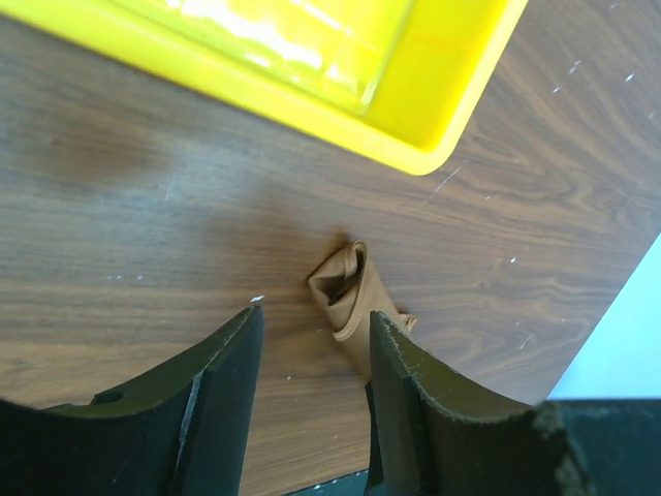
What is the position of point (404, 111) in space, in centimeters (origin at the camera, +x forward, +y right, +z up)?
(21.1, 3.5, 7.4)

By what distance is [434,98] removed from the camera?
7.76 inches

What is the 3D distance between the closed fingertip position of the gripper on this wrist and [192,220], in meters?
0.101

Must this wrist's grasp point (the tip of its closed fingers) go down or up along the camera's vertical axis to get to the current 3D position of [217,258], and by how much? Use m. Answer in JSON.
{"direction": "up", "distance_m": 0.020}

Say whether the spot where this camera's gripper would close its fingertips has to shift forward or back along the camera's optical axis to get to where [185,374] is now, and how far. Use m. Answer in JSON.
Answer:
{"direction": "back", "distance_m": 0.063}

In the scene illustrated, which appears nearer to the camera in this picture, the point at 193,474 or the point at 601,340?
the point at 193,474

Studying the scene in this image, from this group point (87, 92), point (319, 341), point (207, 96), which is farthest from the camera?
point (319, 341)

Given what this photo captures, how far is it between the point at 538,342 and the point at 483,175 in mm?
348

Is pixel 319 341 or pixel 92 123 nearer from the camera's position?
pixel 92 123

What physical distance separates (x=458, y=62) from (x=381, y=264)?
15.5 cm

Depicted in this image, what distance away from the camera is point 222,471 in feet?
0.306

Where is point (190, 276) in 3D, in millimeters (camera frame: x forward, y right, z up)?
(227, -83, -14)

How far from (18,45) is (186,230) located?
0.100m

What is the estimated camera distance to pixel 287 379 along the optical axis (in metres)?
0.314

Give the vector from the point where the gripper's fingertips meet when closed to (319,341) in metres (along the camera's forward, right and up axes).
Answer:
(0.164, -0.005, -0.045)

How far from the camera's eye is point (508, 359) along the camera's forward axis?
20.88 inches

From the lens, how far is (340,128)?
160 mm

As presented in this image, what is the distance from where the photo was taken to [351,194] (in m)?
0.259

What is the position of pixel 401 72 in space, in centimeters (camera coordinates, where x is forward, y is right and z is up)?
(21.7, 3.5, 9.6)

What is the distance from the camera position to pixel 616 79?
0.354 metres

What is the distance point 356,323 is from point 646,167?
430 mm

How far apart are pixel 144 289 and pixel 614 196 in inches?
19.76

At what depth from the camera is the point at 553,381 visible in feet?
2.268

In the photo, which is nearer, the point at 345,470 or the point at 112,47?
the point at 112,47

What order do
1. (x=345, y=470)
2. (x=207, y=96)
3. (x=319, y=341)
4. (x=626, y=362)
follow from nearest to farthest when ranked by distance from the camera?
1. (x=207, y=96)
2. (x=319, y=341)
3. (x=345, y=470)
4. (x=626, y=362)

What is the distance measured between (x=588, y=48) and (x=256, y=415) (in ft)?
1.283

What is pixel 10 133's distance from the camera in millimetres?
156
